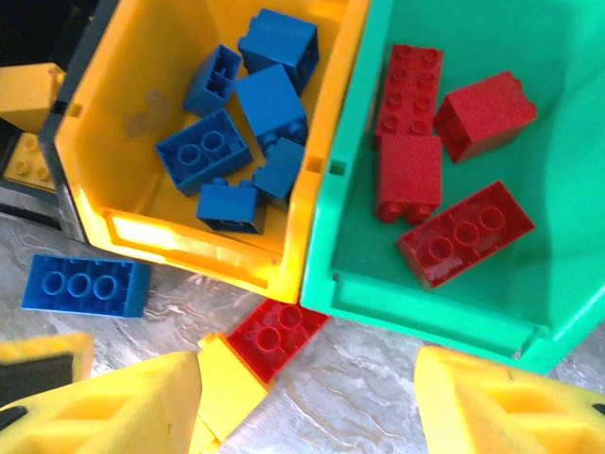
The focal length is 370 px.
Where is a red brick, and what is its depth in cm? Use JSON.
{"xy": [278, 336], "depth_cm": 19.4}
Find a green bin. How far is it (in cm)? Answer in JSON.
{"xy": [424, 302], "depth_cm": 16.7}
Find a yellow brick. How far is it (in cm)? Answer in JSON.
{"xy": [227, 383], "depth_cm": 18.0}
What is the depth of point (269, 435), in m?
0.202
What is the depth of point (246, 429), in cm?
20.4
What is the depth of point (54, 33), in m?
0.271
